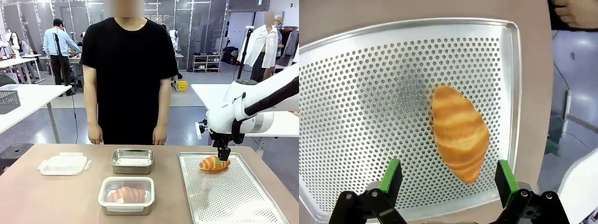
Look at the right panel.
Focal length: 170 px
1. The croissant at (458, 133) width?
about 6.5cm
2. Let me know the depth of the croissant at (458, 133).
about 18.6cm
